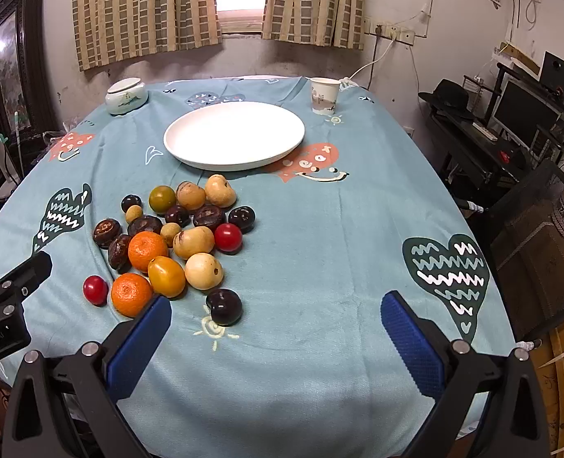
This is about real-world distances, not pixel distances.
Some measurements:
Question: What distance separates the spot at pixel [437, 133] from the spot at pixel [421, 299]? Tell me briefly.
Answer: Roughly 45.1 inches.

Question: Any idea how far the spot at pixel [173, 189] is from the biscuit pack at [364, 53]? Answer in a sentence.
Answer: I can't spot any biscuit pack.

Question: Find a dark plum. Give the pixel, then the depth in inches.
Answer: [224, 307], 8.4 inches

